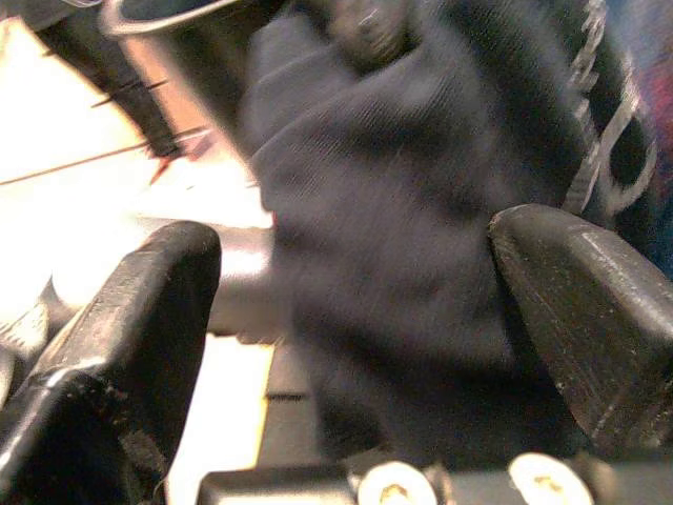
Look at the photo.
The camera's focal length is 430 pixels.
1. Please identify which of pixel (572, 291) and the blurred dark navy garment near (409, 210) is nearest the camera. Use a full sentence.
Looking at pixel (572, 291) and the blurred dark navy garment near (409, 210), the camera sits closer to pixel (572, 291).
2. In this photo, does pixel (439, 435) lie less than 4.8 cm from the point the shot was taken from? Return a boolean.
false
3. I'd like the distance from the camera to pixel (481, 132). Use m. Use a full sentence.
Pixel (481, 132) sits 0.10 m from the camera.
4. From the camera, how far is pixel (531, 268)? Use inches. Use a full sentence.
Measured from the camera, pixel (531, 268) is 3 in away.
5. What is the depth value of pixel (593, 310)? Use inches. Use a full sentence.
The camera sees pixel (593, 310) at a depth of 3 in.
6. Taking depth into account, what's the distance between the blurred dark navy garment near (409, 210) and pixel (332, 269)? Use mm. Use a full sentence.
The distance separating the blurred dark navy garment near (409, 210) and pixel (332, 269) is roughly 23 mm.
